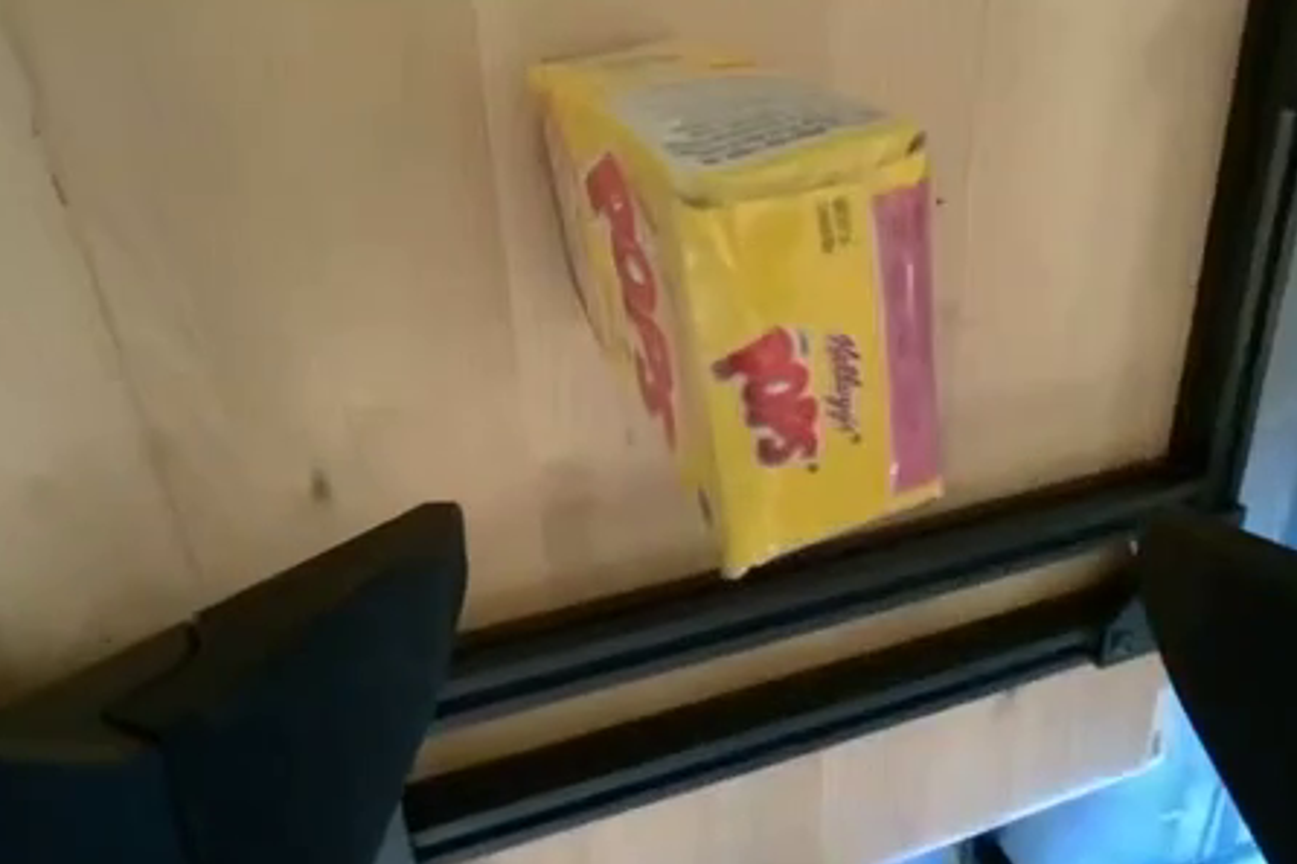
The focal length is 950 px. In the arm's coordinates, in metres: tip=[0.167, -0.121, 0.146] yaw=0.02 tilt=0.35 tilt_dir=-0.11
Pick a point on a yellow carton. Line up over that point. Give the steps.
Yellow carton: at (743, 306)
Spot straight below the gripper: (673, 375)
Error right in the picture ≈ 0.006 m
Error up in the picture ≈ 0.016 m
Picture right, in the arm's axes = (cos(yaw), sin(yaw)) = (cos(0.02), sin(0.02)) = (1.000, 0.020)
Picture up, in the arm's axes = (-sin(yaw), cos(yaw)) = (-0.020, 1.000)
Move = error right · picture right + error up · picture up = 0.006 · (1.000, 0.020) + 0.016 · (-0.020, 1.000) = (0.006, 0.016) m
Goal = tip + move = (0.167, -0.121) + (0.006, 0.016) = (0.173, -0.105) m
Length of the move = √(0.006² + 0.016²) = 0.017 m
Lined up before moving (within 0.02 m)? 0.017 < 0.02, so yes
